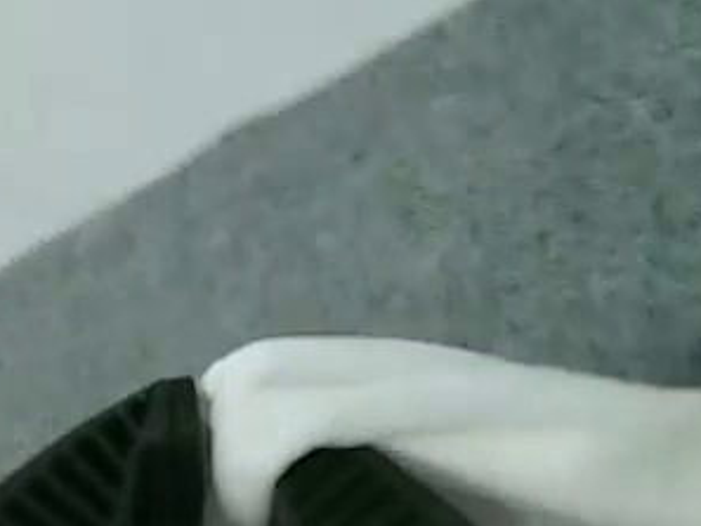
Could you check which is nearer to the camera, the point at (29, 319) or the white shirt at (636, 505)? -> white shirt at (636, 505)
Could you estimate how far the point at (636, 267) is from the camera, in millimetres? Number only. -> 298
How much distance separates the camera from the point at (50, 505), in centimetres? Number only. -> 10.3
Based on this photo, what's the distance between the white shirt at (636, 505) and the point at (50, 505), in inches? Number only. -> 2.9
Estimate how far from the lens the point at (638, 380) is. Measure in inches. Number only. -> 11.0
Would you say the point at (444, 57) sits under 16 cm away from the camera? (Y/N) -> N.
